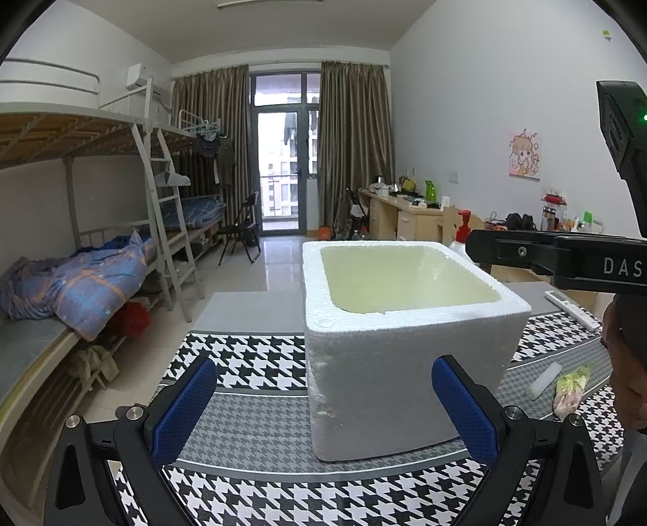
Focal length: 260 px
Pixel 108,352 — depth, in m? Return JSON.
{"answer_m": 1.037}
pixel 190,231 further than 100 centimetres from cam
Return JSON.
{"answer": true}
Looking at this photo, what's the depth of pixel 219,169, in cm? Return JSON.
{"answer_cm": 305.9}
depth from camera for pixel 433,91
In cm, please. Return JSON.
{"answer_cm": 216.3}
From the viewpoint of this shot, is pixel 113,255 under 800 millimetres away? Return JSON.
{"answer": false}
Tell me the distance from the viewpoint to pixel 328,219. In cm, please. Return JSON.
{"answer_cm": 378.9}
